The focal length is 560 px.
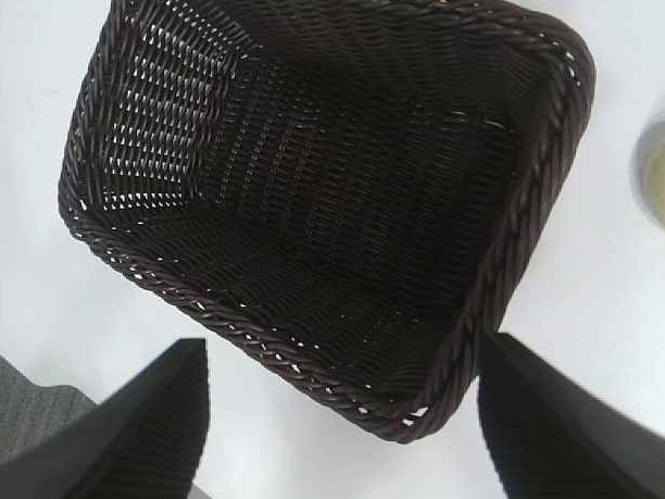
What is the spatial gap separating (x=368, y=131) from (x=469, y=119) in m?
0.061

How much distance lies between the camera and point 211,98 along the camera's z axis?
0.382 metres

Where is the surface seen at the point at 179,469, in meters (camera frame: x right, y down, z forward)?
(-0.028, 0.040, 0.104)

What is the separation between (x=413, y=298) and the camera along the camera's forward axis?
317 millimetres

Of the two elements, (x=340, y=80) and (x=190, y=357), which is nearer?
(x=190, y=357)

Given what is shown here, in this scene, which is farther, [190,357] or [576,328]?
[576,328]

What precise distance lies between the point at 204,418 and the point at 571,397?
2.83 inches

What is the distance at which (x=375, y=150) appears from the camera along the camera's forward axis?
34.1 centimetres

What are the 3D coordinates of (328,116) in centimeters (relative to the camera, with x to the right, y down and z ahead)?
(-0.2, -8.5, 35.6)

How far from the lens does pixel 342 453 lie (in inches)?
13.20

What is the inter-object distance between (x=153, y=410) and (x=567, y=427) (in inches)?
2.50

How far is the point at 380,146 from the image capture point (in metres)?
0.340

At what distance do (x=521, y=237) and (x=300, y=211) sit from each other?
0.618ft

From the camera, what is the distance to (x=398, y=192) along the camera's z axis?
33.1 cm

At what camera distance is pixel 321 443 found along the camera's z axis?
34.1cm

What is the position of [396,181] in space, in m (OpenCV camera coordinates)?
(0.038, -0.041, 0.333)

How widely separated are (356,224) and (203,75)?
14.6cm

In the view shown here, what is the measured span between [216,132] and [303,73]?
0.074 m

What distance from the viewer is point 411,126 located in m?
0.331

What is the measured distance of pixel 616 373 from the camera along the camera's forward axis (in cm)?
28.1

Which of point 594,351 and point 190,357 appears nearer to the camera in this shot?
point 190,357
